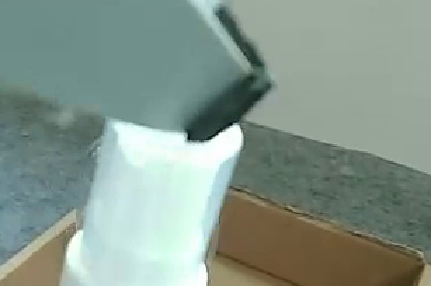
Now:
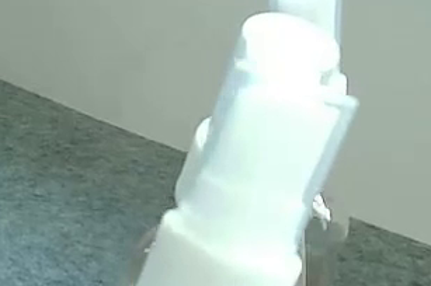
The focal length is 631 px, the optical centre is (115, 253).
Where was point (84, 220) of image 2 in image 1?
[64, 152]
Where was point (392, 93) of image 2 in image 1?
[302, 25]
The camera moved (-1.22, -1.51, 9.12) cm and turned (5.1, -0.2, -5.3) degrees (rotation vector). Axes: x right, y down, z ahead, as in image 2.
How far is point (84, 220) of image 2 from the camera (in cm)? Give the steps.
Same point in image 1: (64, 152)
Lens distortion: small
With the camera's turn undone = (64, 152) rotated by (-5.1, 0.2, 5.3) degrees = (74, 205)
Parallax in y = 205 - 220 = -15 px
Pixels from centre = 205 - 253 = -48 px
Depth = (focal length * move down - pixels from centre * move ahead) / parallax = (631 * (-1.51) - (-48) * 9.12) / (-15) = (-952.81 - (-437.76)) / (-15) = -515.05 / (-15) = 34.3 cm
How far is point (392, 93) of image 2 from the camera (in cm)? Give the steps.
Same point in image 1: (302, 25)
Lens distortion: small
With the camera's turn undone = (302, 25) rotated by (-5.1, 0.2, 5.3) degrees = (317, 104)
Parallax in x = 317 - 392 = -75 px
Pixels from centre = 317 - 115 = 202 px
Depth = (focal length * move right - pixels from centre * move ahead) / parallax = (631 * (-1.22) - 202 * 9.12) / (-75) = (-769.82 - 1842.24) / (-75) = -2612.06 / (-75) = 34.8 cm
